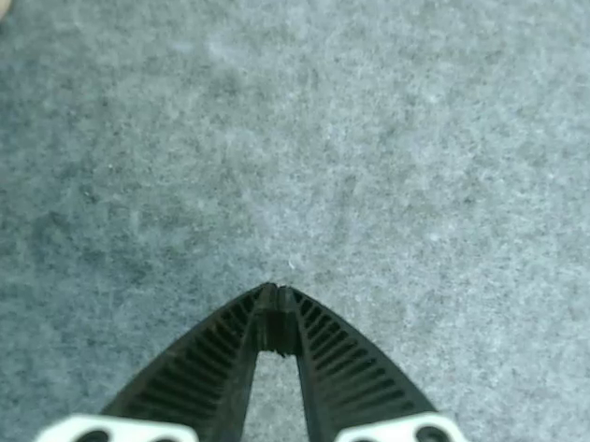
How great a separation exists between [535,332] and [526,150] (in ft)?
0.209

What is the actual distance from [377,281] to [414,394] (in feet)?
0.192

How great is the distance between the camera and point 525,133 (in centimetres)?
14.9

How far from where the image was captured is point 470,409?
0.458 feet

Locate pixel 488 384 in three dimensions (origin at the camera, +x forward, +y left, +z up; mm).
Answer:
(141, -65, -55)

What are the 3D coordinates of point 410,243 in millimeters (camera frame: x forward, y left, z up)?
(142, -39, -8)

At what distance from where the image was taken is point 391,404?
81 mm

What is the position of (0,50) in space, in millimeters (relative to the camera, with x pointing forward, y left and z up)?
(134, 93, 54)

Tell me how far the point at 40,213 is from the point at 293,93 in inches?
3.44

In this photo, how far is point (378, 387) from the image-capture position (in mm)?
85

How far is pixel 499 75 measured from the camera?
15.0 cm

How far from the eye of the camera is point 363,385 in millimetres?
85

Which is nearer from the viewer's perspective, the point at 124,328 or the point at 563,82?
the point at 124,328

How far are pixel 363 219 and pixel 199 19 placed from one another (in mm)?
86

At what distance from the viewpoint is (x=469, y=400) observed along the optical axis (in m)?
0.140

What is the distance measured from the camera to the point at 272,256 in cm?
13.7

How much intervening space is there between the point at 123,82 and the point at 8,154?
41 mm

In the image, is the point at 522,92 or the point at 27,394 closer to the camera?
the point at 27,394

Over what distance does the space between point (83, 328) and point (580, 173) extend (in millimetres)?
175

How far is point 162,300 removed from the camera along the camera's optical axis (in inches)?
5.22
